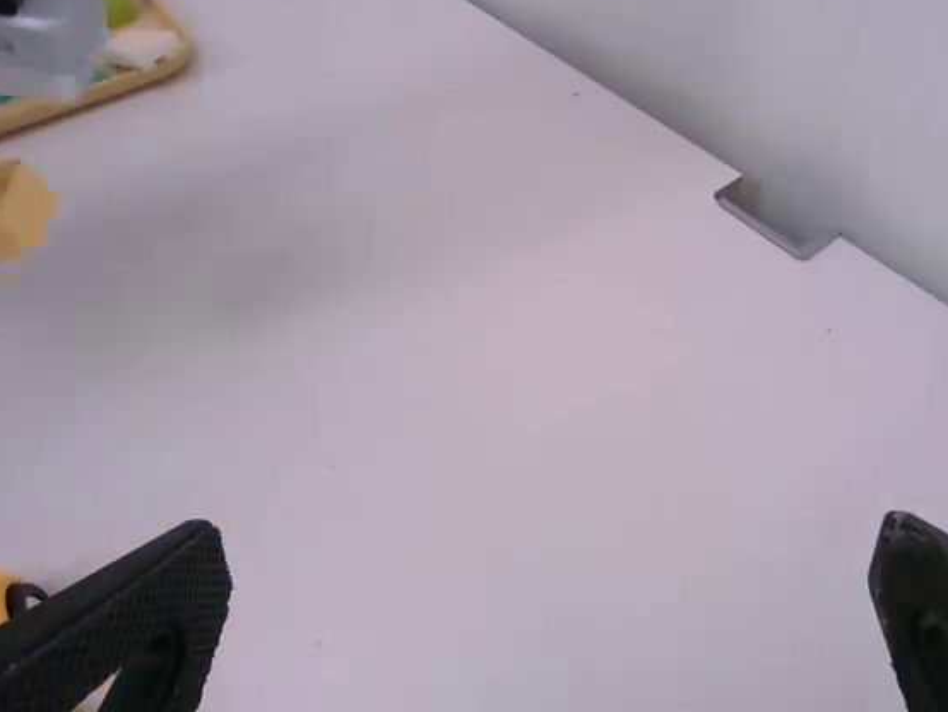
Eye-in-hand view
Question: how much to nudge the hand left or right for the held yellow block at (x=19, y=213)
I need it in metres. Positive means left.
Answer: +0.189

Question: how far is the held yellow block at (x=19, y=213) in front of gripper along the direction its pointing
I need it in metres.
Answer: 0.158

